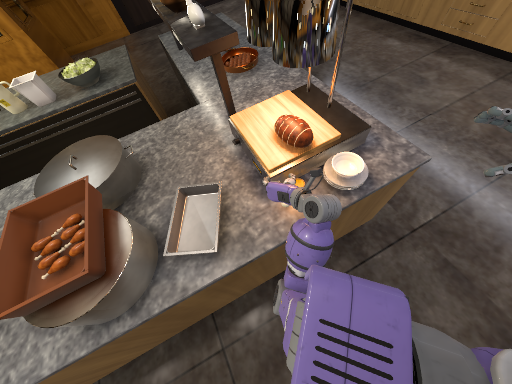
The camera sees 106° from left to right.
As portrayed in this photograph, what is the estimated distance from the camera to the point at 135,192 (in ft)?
3.084

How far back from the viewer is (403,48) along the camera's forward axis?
2694 mm

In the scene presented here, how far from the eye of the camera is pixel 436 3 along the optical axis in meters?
2.473

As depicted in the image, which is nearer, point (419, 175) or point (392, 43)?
point (419, 175)

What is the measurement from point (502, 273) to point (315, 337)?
1.882 m

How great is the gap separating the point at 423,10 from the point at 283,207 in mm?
3797

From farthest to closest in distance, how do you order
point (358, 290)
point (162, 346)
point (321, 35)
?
point (162, 346) → point (321, 35) → point (358, 290)

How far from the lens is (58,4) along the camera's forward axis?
12.565ft

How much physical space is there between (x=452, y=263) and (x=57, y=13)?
7229 mm

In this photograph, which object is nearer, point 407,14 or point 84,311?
point 84,311

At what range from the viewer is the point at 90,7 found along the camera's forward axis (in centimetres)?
404.3

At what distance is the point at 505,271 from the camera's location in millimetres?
1237

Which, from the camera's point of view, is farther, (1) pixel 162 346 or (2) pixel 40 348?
(1) pixel 162 346

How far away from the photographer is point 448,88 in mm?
2163

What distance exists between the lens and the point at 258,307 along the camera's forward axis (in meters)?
1.326

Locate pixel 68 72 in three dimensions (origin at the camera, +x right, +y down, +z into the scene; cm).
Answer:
(-136.8, -87.2, 140.4)

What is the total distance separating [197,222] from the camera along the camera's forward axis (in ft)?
2.636

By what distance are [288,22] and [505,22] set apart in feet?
11.158

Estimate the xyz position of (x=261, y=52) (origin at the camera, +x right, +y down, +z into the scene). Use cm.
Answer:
(4.3, -108.5, 149.8)

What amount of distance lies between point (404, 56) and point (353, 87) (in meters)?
0.956

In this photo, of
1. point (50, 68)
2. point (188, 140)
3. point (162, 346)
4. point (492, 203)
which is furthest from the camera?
point (50, 68)

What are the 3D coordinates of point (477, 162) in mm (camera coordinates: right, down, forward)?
(1902, -253, 1652)

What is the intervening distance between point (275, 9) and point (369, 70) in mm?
2807
